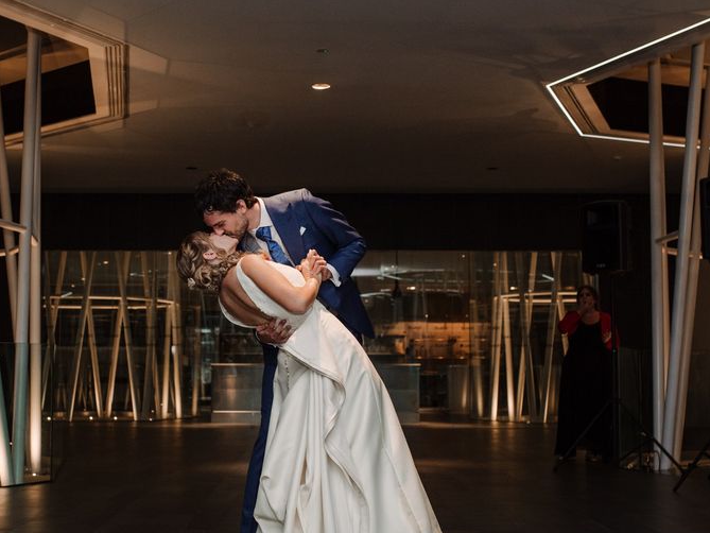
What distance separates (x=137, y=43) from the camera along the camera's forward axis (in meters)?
6.90

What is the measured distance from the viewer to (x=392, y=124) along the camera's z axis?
9407 millimetres

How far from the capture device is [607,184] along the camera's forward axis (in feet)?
42.1

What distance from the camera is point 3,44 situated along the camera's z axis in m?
7.69

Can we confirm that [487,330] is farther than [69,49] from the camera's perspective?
Yes

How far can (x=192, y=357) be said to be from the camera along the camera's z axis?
540 inches

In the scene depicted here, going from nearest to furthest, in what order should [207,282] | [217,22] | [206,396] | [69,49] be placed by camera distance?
[207,282] < [217,22] < [69,49] < [206,396]

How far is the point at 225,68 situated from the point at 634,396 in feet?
13.1

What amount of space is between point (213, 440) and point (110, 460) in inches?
86.3

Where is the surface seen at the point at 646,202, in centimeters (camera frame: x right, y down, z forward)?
(385, -85, 1358)

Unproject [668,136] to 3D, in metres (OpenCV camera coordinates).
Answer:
(3.08, -1.28, 10.14)

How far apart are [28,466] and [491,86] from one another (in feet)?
14.8

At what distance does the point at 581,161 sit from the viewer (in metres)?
11.4

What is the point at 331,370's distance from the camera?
136 inches

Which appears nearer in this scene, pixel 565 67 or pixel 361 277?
pixel 565 67

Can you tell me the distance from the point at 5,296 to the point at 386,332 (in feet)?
16.6

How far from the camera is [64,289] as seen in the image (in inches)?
532

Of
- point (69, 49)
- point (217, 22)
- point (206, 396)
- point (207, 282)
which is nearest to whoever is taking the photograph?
point (207, 282)

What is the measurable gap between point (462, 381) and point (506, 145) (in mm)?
4448

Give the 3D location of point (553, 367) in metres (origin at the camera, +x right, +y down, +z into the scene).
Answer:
(2.65, 1.35, 13.67)

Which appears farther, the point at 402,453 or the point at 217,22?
the point at 217,22

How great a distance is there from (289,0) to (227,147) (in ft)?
14.4

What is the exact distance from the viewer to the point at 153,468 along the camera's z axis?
25.0ft
